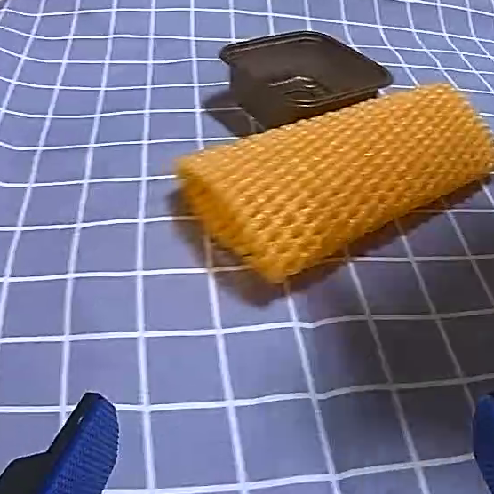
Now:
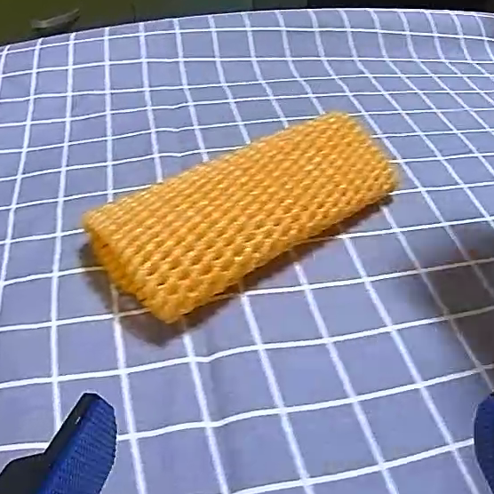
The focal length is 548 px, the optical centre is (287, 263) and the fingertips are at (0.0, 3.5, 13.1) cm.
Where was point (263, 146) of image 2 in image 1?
[373, 108]
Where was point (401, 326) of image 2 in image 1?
out of view
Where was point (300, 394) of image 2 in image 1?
[409, 371]
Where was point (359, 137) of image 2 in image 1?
[466, 111]
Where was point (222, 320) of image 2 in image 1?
[328, 285]
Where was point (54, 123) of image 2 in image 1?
[135, 64]
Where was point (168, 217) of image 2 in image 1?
[278, 169]
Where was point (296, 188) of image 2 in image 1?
[408, 155]
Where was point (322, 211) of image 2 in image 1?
[433, 181]
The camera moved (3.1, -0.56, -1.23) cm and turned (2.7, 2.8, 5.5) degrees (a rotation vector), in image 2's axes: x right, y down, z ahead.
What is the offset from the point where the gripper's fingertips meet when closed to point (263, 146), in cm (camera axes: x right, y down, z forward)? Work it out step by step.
In image 1: (373, 108)
Lens distortion: small
With the camera's turn undone = (373, 108) rotated by (-2.7, -2.8, -5.5) degrees = (331, 130)
Disparity in x = 331 - 263 = 68 px
Pixels from centre = 331 - 287 = 44 px
Depth = (focal length × move right - pixels from centre × move ahead) / disparity = (548 × 3.1 - 44 × (-1.23)) / 68 = (1698.8 - (-54.12)) / 68 = 1752.92 / 68 = 25.8 cm
Right of the camera = (x - centre x) × depth / focal length = (263 - 287) × 25.8 / 548 = -1.1 cm
Down from the camera = (y - centre y) × depth / focal length = (146 - 263) × 25.8 / 548 = -5.5 cm
From the fingertips = (right, down, depth) - fingertips = (-1.1, -5.5, 25.8) - (0.0, 3.5, 13.1) = (-1.1, -9.0, 12.7) cm
Is that point where the fingertips would close? no
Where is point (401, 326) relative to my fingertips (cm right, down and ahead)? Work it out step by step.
In image 1: out of view, so can't triangulate
Estimated depth ≈ 21.4 cm
Right of the camera ≈ 4.6 cm
Down from the camera ≈ 2.5 cm
From the fingertips = (right, down, depth) - fingertips = (4.6, 2.5, 21.4) - (0.0, 3.5, 13.1) = (4.6, -1.0, 8.3) cm
Is that point where the fingertips would close? no
